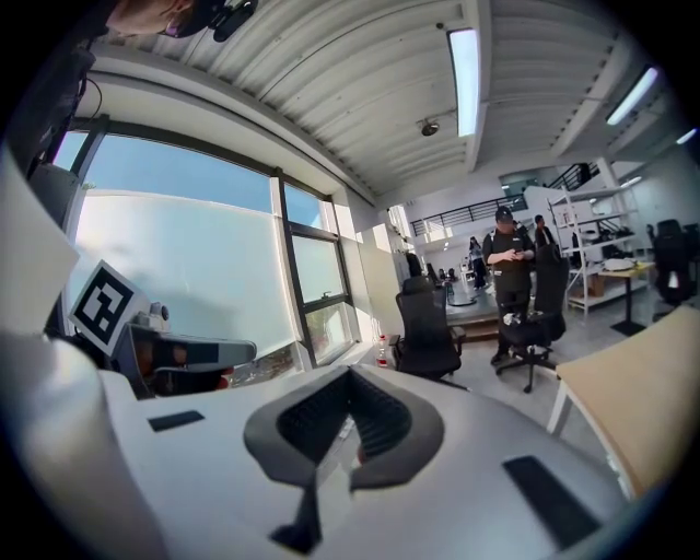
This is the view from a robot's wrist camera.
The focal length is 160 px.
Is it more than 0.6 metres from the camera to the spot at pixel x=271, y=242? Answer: Yes.
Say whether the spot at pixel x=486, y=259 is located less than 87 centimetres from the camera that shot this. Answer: No.
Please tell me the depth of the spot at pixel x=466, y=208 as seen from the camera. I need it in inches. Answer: About 219.1 inches.
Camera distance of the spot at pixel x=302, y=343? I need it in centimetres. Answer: Its depth is about 139.6 centimetres.
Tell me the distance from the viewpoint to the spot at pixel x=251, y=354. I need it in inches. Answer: 6.3 inches.
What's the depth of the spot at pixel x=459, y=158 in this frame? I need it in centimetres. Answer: It's about 200.5 centimetres away.
